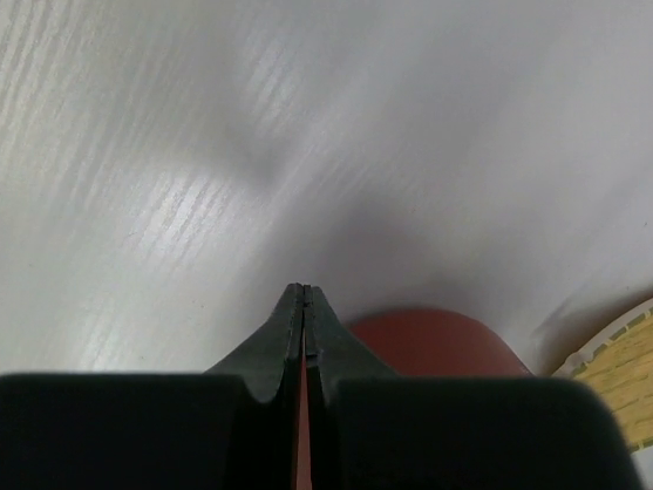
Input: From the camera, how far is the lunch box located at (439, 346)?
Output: about 8.6 inches
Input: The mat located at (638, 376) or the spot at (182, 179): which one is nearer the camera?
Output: the spot at (182, 179)
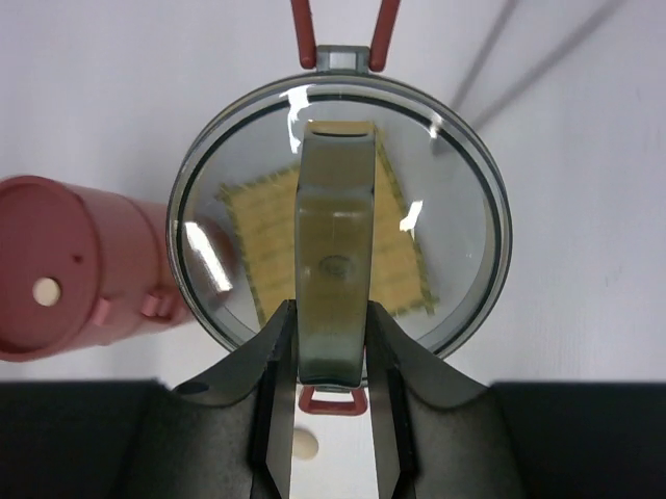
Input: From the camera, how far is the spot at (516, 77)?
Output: about 17.3 inches
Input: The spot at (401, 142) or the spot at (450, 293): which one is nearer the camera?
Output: the spot at (401, 142)
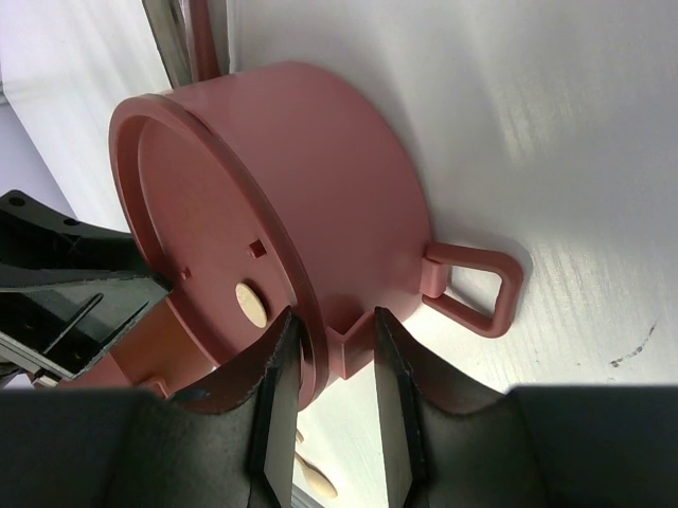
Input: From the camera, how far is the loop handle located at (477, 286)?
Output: about 6.5 inches
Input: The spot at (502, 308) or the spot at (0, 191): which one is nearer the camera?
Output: the spot at (502, 308)
